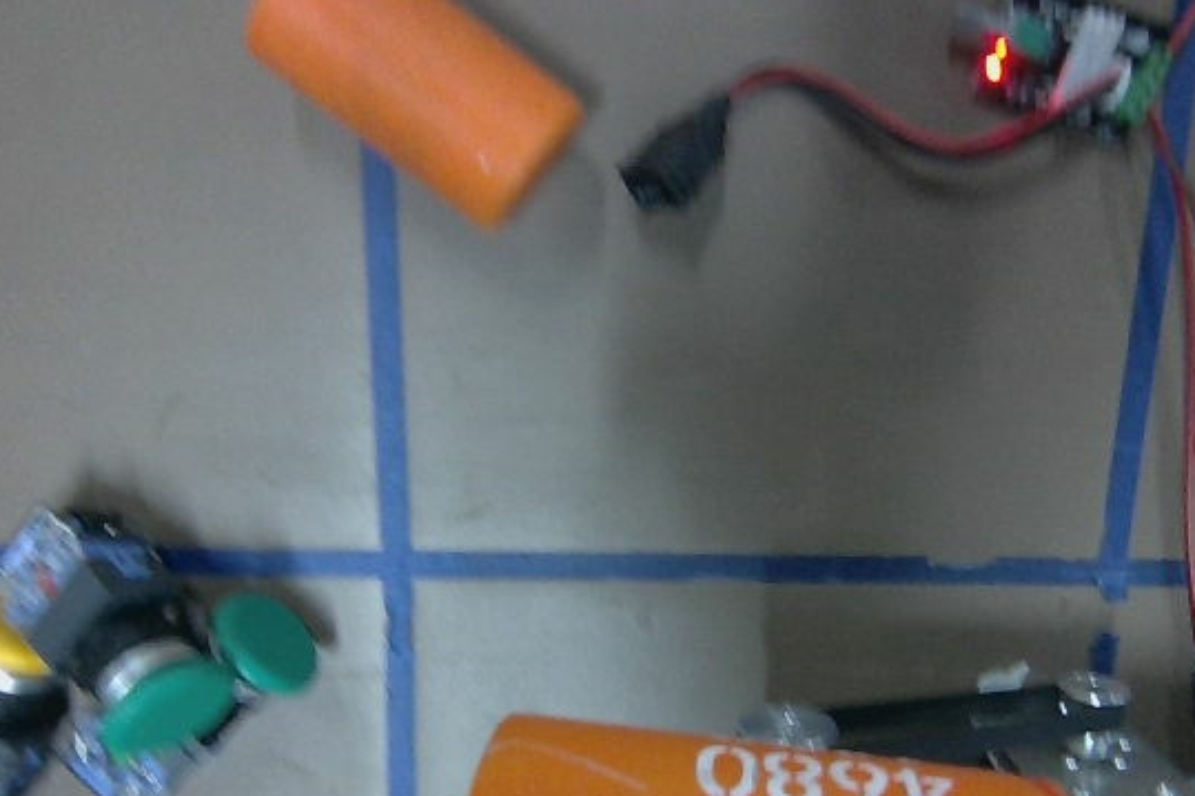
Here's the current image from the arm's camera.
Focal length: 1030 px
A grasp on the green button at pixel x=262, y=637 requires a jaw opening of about 4cm.
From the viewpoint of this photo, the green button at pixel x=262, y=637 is 32cm away.
